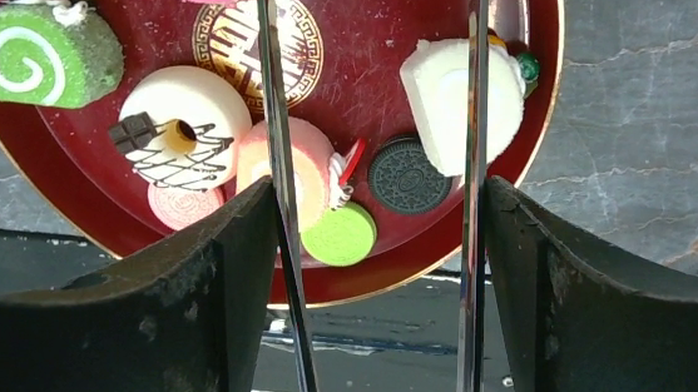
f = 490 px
Query: Which side of the green swirl roll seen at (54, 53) do I nudge, left or right, so it ends up farther from the middle of the image?
Result: right
Query: Suppose the green swirl roll gets bumped leftward in the photo. Does that move it toward the centre?
Result: no
